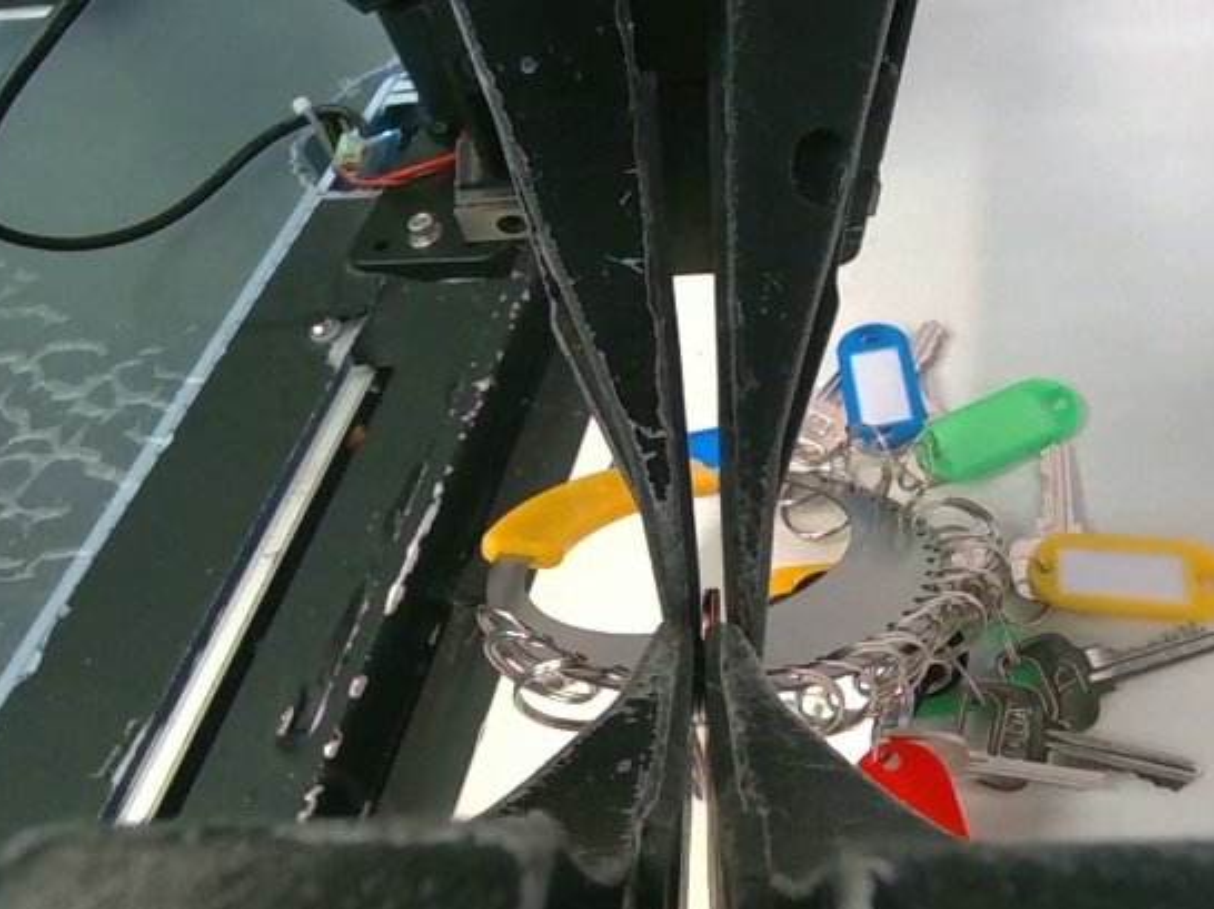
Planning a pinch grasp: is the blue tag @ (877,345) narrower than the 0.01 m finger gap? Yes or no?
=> No.
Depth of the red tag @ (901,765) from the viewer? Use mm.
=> 203 mm.
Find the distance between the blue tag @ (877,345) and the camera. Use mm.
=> 281 mm.
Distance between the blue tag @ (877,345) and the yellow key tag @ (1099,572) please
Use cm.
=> 9.1 cm.
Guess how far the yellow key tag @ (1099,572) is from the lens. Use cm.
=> 24.2 cm.
